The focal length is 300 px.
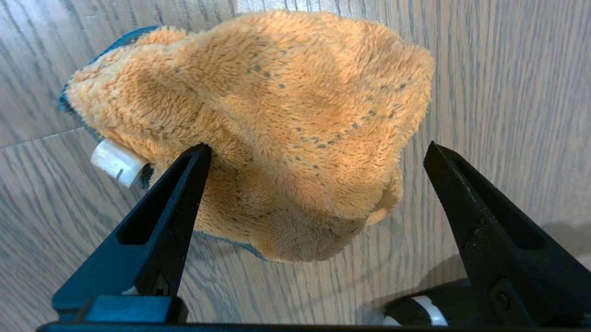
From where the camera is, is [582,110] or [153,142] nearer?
[153,142]

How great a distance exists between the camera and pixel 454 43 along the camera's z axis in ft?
0.619

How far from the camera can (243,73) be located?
10.9 centimetres

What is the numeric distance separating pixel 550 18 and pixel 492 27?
0.154 ft

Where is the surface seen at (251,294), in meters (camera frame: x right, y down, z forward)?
(-0.031, 0.098, 0.221)

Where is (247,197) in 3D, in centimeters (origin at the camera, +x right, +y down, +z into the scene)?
(-2.1, 1.5, 13.5)

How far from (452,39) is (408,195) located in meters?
0.109

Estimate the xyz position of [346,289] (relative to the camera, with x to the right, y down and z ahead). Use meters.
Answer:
(0.043, 0.103, 0.241)

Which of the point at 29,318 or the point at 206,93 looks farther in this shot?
the point at 29,318

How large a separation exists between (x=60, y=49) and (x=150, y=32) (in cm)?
4.6

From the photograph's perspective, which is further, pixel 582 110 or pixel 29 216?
pixel 582 110

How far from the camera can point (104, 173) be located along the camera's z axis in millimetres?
166

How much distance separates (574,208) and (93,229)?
38.5 centimetres

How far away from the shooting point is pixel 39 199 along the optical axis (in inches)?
6.43

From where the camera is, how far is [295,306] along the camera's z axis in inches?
9.28

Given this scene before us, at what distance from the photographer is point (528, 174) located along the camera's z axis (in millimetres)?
240

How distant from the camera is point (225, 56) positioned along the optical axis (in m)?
0.107

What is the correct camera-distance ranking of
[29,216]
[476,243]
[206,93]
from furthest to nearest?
[29,216], [206,93], [476,243]

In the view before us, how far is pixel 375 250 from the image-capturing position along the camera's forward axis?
0.233 m

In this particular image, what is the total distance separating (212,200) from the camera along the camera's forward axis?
0.454 feet

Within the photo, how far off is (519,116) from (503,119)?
0.047 feet

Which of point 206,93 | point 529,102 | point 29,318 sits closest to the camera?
point 206,93

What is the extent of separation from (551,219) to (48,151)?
1.257ft
